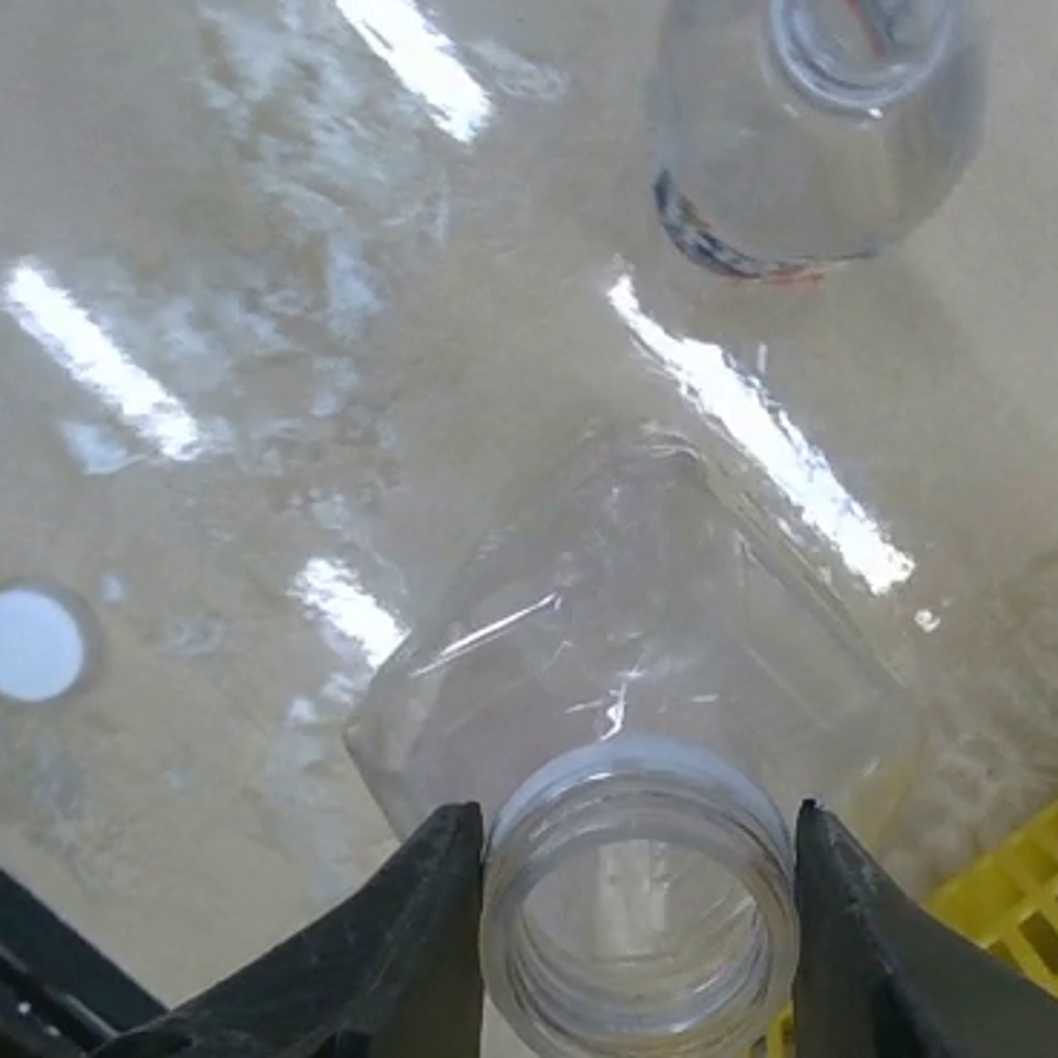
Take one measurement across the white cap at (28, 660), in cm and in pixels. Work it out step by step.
Physical size ≈ 4.1 cm
Opposite edges: (28, 587), (28, 702)
Size in pixels = 702 − 587 = 115 px
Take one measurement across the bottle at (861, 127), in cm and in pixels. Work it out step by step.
Physical size ≈ 6.7 cm
Opposite edges: (656, 127), (978, 127)
Size in pixels = 978 − 656 = 322 px
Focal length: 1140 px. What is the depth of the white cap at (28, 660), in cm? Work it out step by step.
Depth = focal length × physical size / size in pixels = 1140 × 4.1 / 115 = 40.6 cm
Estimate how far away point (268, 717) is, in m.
0.403
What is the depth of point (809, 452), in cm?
38.9
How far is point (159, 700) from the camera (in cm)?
40.0
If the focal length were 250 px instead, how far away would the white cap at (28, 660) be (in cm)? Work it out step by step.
Depth = focal length × physical size / size in pixels = 250 × 4.1 / 115 = 8.9 cm
